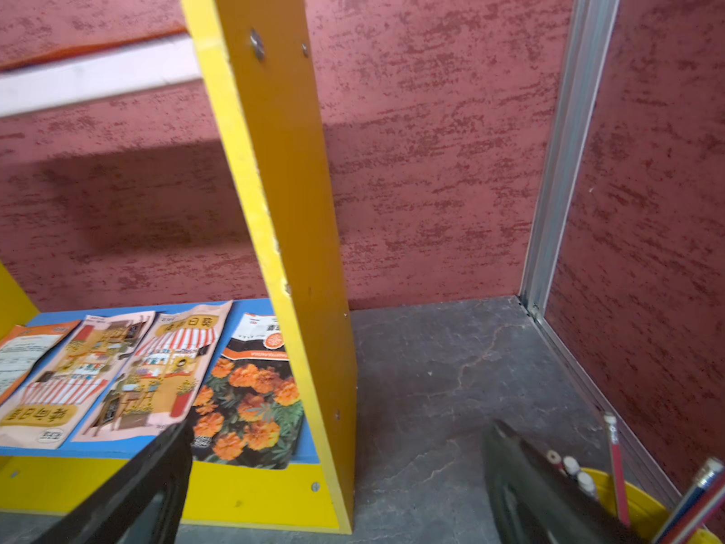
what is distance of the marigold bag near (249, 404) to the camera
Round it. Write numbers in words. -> Twenty-eight centimetres.
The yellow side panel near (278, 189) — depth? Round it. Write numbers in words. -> Sixteen centimetres.
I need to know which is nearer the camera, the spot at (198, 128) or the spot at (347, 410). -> The spot at (347, 410).
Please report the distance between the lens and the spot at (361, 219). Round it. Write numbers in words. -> Fifty-three centimetres.
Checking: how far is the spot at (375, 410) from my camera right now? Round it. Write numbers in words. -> Forty-three centimetres.
